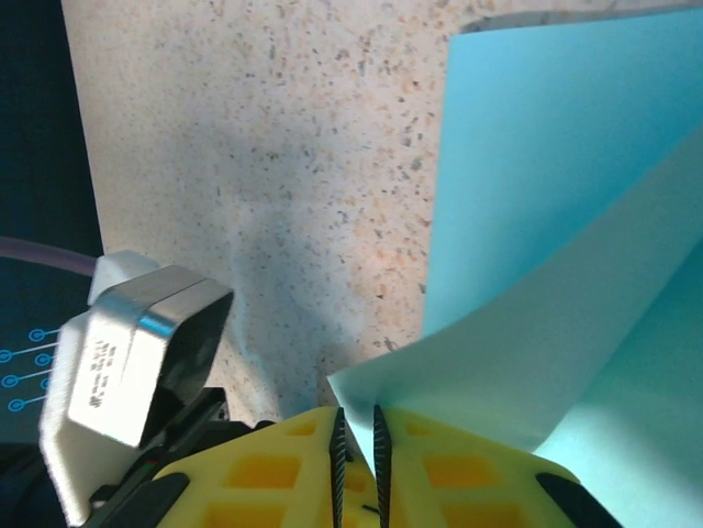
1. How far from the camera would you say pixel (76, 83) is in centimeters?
Approx. 49.9 centimeters
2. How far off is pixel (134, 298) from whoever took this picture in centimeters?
Approx. 11.3 centimeters
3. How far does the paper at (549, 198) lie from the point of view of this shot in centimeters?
Approx. 9.1 centimeters
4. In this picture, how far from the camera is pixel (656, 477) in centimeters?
Approx. 8.4 centimeters
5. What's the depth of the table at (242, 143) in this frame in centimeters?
Approx. 19.7 centimeters
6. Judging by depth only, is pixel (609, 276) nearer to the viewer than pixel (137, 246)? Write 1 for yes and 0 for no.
1
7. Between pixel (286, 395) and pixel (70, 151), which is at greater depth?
Pixel (70, 151)
